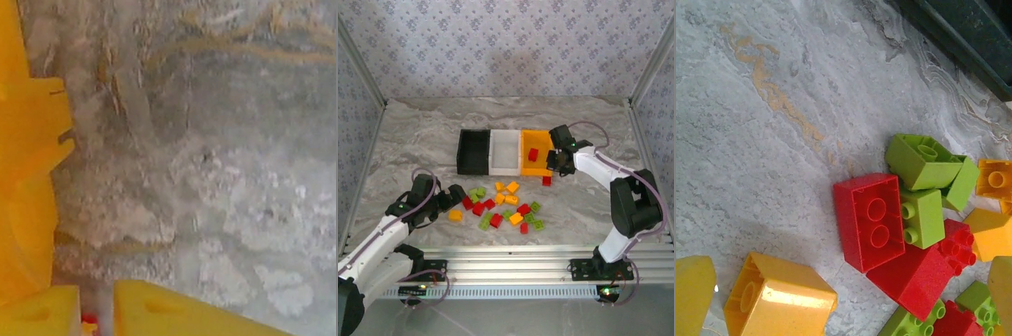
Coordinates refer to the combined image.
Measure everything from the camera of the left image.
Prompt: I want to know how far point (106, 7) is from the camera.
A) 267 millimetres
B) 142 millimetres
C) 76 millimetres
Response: B

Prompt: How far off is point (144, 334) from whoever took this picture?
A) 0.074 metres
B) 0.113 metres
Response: A

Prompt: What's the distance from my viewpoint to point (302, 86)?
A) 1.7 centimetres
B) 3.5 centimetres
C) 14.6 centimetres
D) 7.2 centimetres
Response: C

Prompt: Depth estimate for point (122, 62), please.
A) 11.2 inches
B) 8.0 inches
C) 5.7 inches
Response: C

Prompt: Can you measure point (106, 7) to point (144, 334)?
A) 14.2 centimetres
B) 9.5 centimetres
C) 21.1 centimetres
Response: B

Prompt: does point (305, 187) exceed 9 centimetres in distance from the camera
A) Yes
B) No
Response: A

